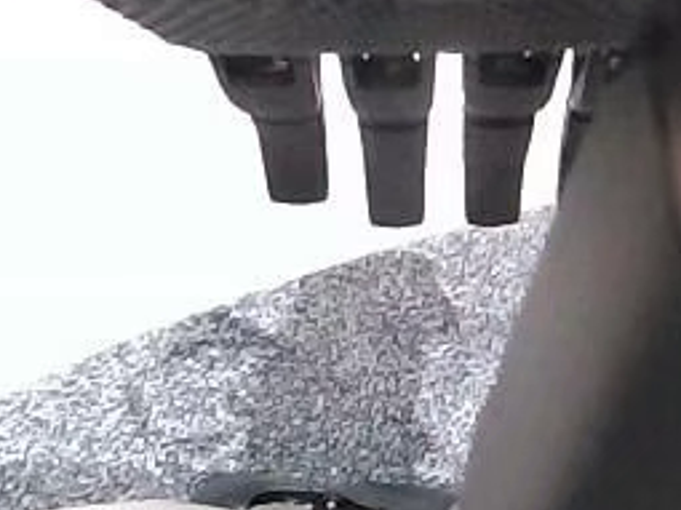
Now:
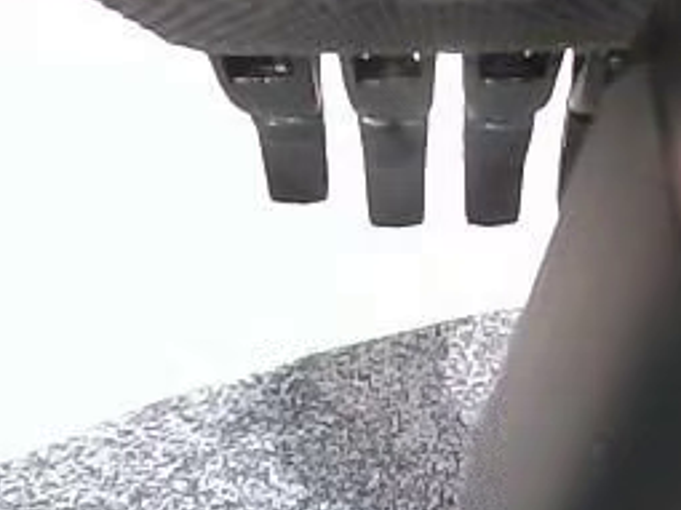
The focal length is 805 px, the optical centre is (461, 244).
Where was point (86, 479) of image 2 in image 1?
[34, 430]
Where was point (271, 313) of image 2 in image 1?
[204, 258]
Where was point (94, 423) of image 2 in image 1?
[39, 377]
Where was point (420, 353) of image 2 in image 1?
[353, 284]
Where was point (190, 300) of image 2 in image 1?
[123, 252]
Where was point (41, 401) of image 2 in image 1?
out of view
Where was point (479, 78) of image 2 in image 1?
on the gripper
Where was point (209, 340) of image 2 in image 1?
[145, 288]
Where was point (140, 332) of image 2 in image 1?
[75, 286]
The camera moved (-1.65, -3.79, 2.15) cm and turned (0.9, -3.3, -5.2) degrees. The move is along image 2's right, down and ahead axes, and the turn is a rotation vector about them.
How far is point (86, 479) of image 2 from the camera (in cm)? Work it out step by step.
In image 1: (34, 430)
Lens distortion: small
With the camera's turn undone = (34, 430) rotated by (-0.9, 3.3, 5.2) degrees = (75, 401)
Parallax in y = 401 − 479 = -78 px
Pixels from centre = 401 − 244 = 157 px
Depth = (focal length × move down − pixels from centre × move ahead) / parallax = (805 × (-3.79) − 157 × 2.15) / (-78) = (-3050.95 − 337.55) / (-78) = -3388.5 / (-78) = 43.4 cm
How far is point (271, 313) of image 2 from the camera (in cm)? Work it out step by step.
In image 1: (204, 258)
Lens distortion: small
With the camera's turn undone = (204, 258) rotated by (-0.9, 3.3, 5.2) degrees = (253, 249)
Parallax in y = 249 − 313 = -64 px
Pixels from centre = 249 − 244 = 5 px
Depth = (focal length × move down − pixels from centre × move ahead) / parallax = (805 × (-3.79) − 5 × 2.15) / (-64) = (-3050.95 − 10.75) / (-64) = -3061.7 / (-64) = 47.8 cm
